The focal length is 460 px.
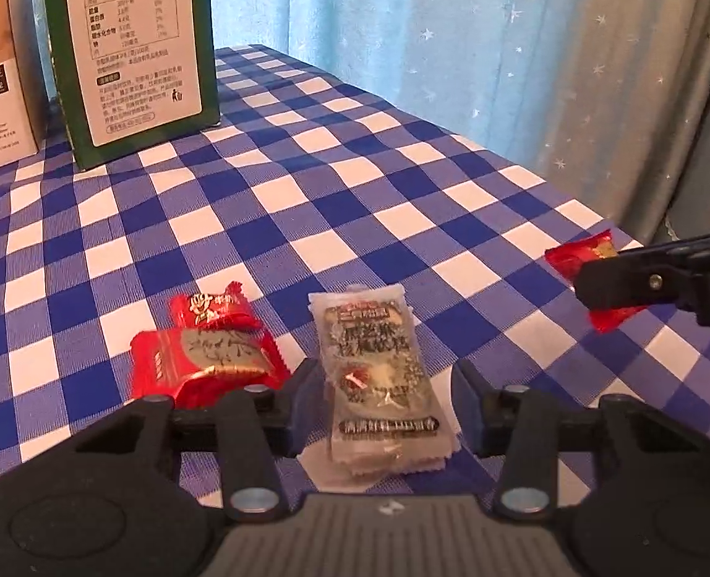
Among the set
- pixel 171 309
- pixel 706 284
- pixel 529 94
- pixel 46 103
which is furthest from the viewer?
pixel 529 94

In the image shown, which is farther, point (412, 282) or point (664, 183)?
point (664, 183)

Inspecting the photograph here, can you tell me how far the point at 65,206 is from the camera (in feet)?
0.882

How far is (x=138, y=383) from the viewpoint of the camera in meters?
0.156

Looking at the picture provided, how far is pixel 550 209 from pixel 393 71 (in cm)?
52.0

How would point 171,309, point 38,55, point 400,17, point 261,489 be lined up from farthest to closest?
point 400,17 → point 38,55 → point 171,309 → point 261,489

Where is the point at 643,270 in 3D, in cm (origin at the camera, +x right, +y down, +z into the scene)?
(9.0, -0.4, 12.4)

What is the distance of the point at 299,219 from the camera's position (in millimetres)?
268

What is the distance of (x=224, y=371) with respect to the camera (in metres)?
0.157

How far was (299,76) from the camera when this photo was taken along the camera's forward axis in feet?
1.450

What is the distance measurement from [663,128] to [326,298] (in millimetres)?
1061

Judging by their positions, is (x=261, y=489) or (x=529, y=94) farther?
(x=529, y=94)

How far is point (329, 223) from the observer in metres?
0.268

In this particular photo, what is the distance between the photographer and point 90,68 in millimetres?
263

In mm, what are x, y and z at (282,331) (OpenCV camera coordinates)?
(-33, 20, 211)

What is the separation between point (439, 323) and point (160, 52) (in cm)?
27.6

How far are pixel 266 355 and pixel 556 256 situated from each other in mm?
127

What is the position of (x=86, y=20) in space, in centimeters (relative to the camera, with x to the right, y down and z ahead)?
(-19.1, -17.8, 23.8)

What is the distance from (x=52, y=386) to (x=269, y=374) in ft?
0.361

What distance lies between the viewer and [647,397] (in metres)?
0.183

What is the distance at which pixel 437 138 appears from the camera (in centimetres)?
34.7

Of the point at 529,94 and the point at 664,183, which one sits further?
the point at 664,183

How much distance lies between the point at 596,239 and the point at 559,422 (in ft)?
0.388
